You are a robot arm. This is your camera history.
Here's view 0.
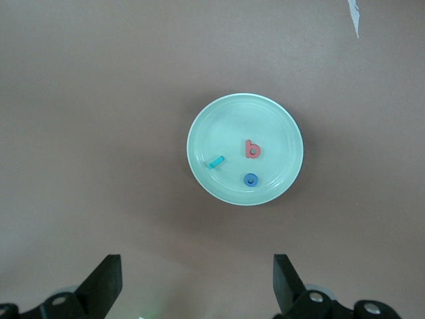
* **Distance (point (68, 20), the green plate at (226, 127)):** 13.3 inches
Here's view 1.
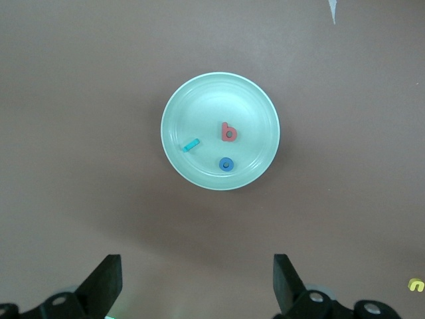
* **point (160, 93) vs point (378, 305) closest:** Point (378, 305)
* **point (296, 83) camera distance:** 16.3 inches
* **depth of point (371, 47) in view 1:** 15.2 inches
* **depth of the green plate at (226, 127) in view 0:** 17.7 inches
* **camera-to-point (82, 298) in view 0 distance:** 4.4 inches
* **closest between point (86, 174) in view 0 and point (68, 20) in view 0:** Point (68, 20) in view 0
